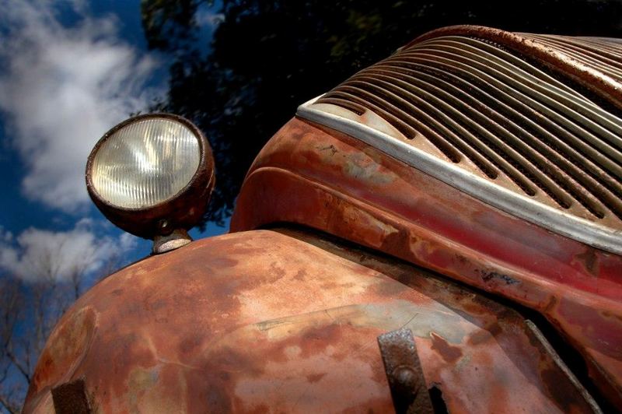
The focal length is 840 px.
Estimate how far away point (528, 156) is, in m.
1.225
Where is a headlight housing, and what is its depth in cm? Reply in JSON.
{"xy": [152, 174], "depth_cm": 137.6}
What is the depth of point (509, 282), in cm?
113.3
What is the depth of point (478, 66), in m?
1.412
